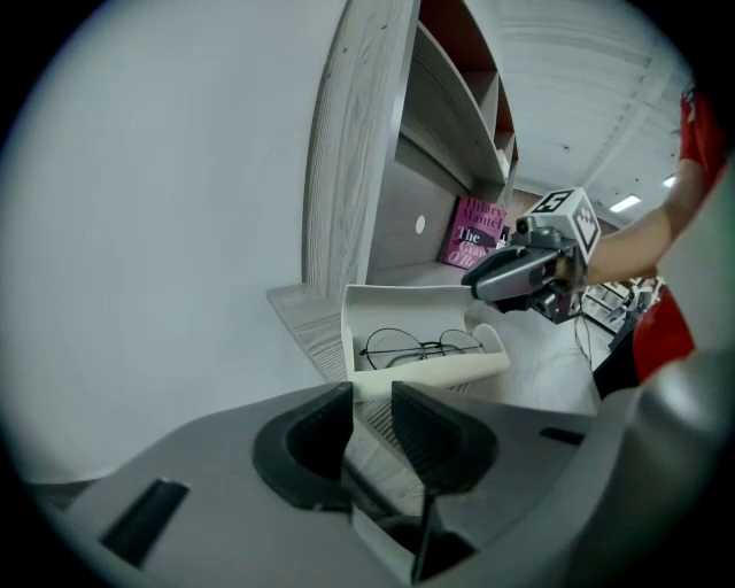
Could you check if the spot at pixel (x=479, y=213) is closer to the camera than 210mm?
No
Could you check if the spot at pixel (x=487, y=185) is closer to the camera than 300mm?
No
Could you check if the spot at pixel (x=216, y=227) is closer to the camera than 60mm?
No
